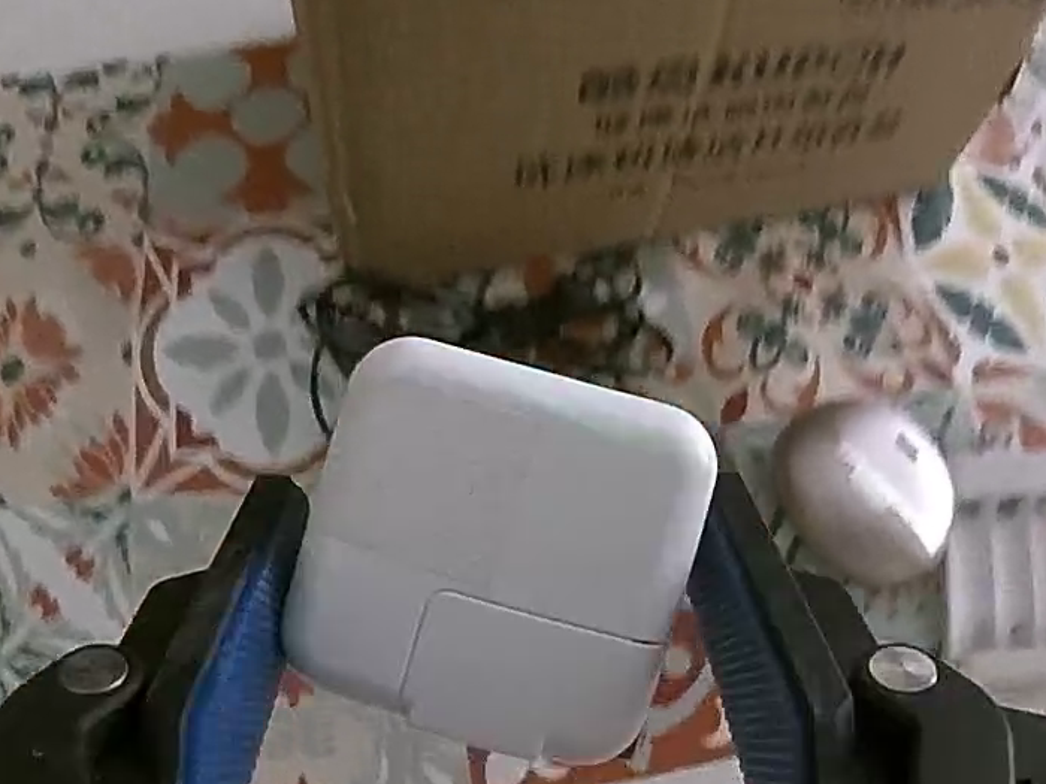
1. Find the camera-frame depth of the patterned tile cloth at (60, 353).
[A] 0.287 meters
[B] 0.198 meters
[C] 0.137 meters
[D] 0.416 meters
[A] 0.287 meters
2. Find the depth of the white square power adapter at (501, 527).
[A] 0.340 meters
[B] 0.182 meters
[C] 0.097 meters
[C] 0.097 meters
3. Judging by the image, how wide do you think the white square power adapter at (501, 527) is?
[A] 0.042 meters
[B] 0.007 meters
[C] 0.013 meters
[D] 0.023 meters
[A] 0.042 meters
